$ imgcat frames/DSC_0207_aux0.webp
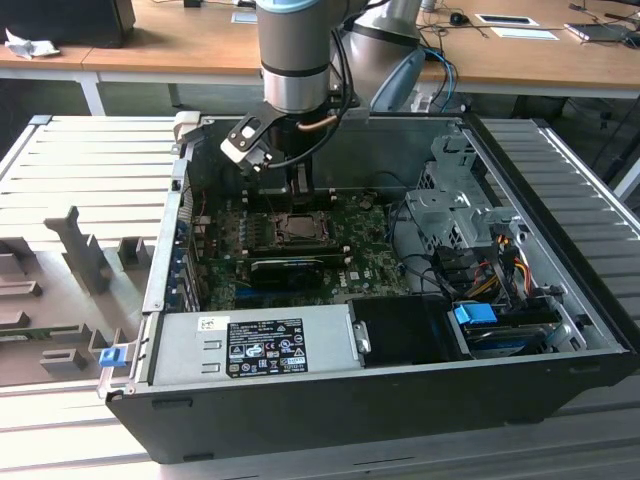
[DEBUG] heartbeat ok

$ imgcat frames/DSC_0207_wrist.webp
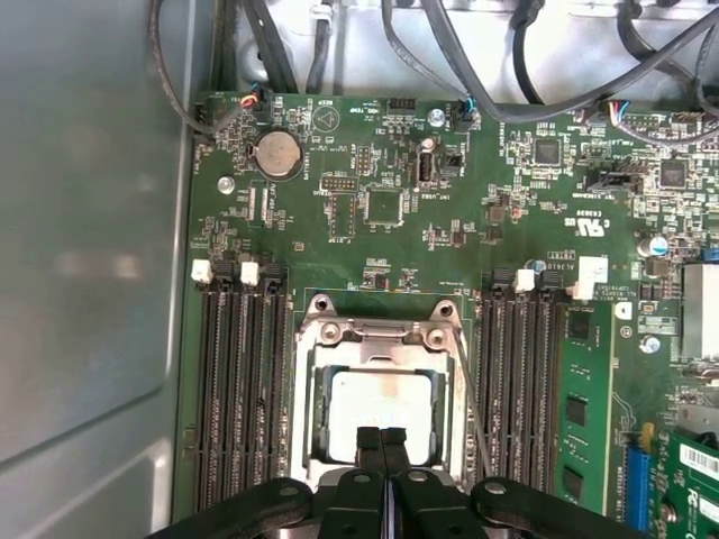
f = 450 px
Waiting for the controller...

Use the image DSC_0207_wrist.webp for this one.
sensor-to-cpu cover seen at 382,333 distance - 7.7 inches.
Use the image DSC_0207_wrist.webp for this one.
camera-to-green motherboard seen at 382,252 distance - 7.9 inches.
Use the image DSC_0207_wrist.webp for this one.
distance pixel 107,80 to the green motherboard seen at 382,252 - 4.8 inches.
